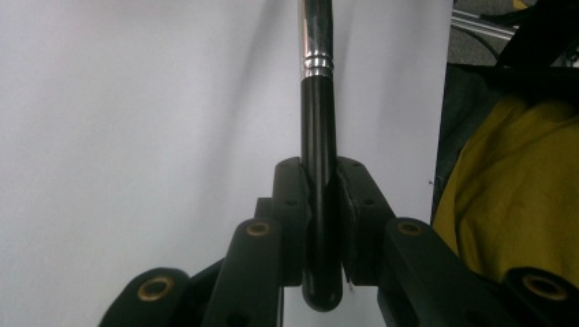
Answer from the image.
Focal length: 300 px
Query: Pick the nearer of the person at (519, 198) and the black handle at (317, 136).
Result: The black handle, by the look of it.
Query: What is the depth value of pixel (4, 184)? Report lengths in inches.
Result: It's roughly 5.9 inches from the lens.
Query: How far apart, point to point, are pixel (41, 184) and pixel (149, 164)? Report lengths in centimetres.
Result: ~5.3 centimetres
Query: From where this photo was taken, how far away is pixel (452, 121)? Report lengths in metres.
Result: Somewhere near 0.275 metres.
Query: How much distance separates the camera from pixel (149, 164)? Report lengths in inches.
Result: The camera is 6.3 inches from pixel (149, 164).
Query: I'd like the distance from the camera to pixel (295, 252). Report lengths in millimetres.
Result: I'd say 72 millimetres.
